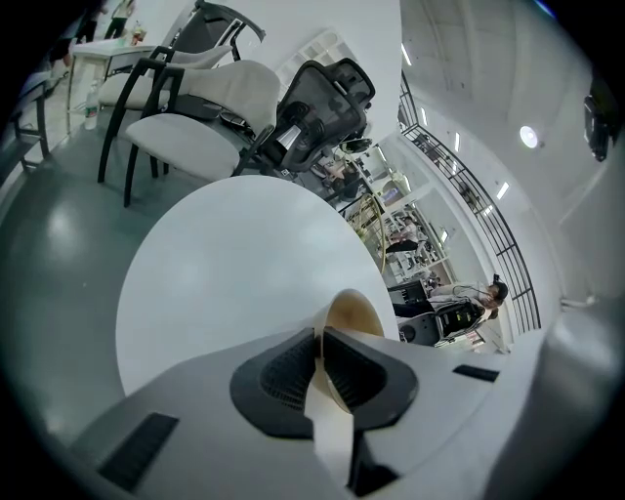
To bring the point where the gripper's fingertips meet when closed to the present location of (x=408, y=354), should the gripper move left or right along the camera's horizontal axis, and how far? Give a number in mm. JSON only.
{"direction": "right", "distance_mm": 40}

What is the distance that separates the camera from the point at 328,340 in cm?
9.4

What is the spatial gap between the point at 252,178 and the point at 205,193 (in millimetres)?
80

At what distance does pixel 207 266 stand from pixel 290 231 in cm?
11.9

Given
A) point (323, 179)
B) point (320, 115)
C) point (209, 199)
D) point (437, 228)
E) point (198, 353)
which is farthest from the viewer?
point (437, 228)

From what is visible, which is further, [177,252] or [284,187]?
[284,187]

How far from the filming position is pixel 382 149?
421.3cm

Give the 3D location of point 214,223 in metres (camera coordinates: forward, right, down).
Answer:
(0.119, -0.092, -0.028)

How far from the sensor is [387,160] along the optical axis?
419.7 centimetres

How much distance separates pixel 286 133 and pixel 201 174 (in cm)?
70.3

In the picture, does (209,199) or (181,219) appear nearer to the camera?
(181,219)

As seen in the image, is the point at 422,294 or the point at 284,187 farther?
the point at 422,294

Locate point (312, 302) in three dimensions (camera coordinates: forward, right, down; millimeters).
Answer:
(178, -2, 61)

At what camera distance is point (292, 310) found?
0.491 feet

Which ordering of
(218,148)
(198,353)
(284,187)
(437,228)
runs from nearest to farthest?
1. (198,353)
2. (284,187)
3. (218,148)
4. (437,228)

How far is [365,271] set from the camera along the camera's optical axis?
356 millimetres

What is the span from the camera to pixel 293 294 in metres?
0.160

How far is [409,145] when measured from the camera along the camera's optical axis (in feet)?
11.802

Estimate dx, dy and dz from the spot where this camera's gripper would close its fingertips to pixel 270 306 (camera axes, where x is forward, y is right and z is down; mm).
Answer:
(22, -50, -4)

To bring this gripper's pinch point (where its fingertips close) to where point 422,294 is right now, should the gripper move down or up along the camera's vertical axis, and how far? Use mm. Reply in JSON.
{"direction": "down", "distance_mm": 423}

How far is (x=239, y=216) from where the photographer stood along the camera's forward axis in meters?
0.145

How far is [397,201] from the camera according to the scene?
12.767 feet

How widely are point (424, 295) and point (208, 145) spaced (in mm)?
2132

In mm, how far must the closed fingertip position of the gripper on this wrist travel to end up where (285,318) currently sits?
48

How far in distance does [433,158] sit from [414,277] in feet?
12.183

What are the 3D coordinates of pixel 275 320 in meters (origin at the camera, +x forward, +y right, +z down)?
(0.129, -0.036, 0.063)
